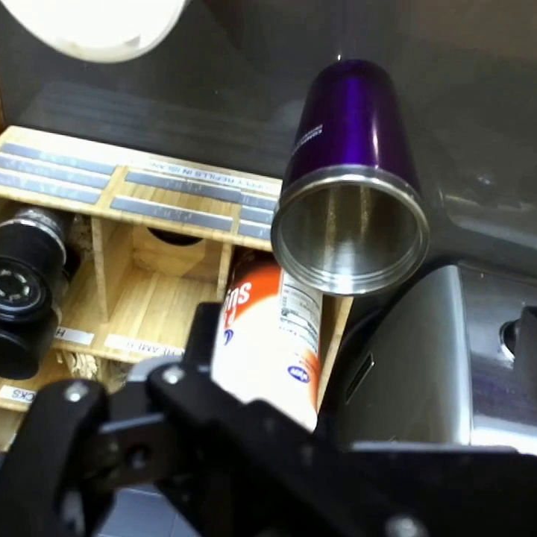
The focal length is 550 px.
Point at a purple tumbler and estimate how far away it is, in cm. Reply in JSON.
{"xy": [353, 118], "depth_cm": 32.0}
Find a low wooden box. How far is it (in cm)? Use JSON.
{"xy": [158, 306], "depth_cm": 50.3}
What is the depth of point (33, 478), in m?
0.085
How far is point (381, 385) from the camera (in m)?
0.477
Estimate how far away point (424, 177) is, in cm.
44.3
